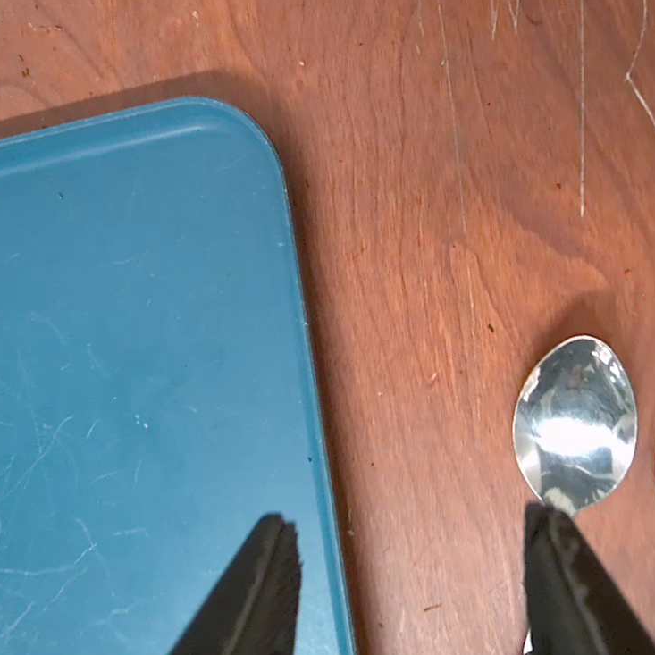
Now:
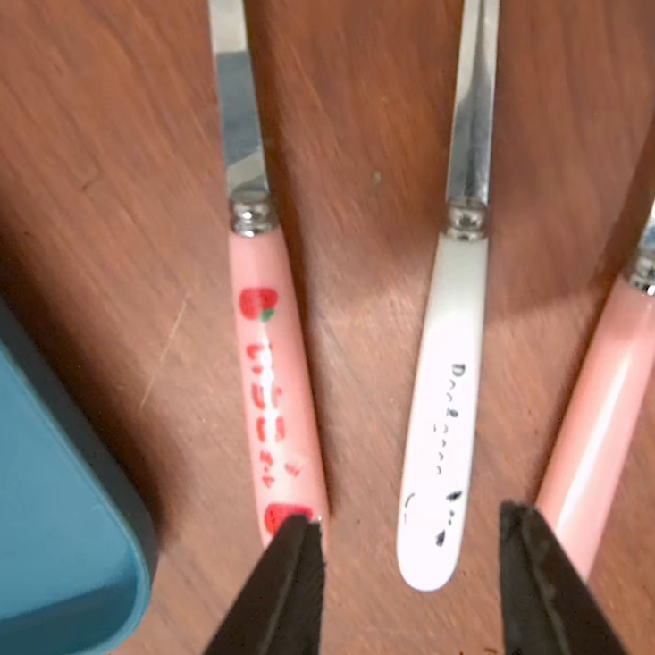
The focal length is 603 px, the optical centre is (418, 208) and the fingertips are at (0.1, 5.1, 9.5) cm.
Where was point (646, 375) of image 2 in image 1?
out of view
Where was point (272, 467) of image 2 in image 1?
out of view
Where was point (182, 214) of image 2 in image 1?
[482, 645]
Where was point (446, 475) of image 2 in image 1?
out of view
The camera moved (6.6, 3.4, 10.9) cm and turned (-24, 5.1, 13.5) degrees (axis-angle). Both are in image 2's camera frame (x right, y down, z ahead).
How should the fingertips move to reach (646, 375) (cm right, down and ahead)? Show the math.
Same point in image 1: out of view, so can't triangulate
Estimated depth ≈ 11.5 cm
Right of the camera ≈ 4.4 cm
Down from the camera ≈ 3.0 cm
Offset = (right, down, depth) - fingertips = (4.4, 3.0, 11.5) - (0.1, 5.1, 9.5) = (4.3, -2.1, 2.0) cm
Between the fingers? no
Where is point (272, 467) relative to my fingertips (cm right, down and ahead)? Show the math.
Same point in image 1: out of view, so can't triangulate
Estimated depth ≈ 12.2 cm
Right of the camera ≈ -2.9 cm
Down from the camera ≈ 4.9 cm
Offset = (right, down, depth) - fingertips = (-2.9, 4.9, 12.2) - (0.1, 5.1, 9.5) = (-3.0, -0.2, 2.7) cm
Between the fingers? no
